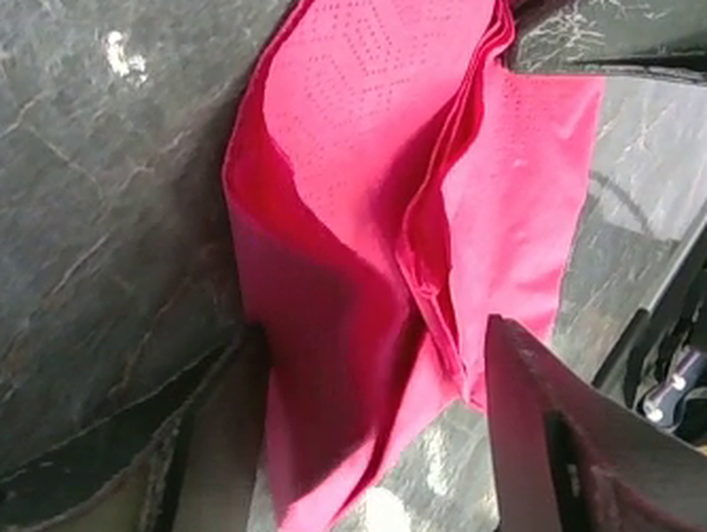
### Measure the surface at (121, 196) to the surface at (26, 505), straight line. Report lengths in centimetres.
My estimate is 5.4 cm.

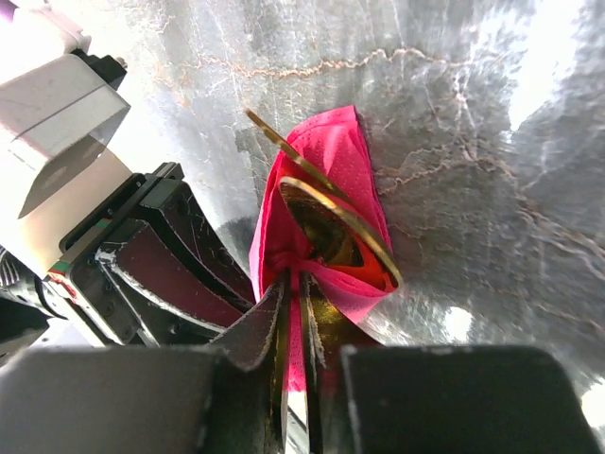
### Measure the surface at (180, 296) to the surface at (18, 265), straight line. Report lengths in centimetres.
My estimate is 8.9 cm.

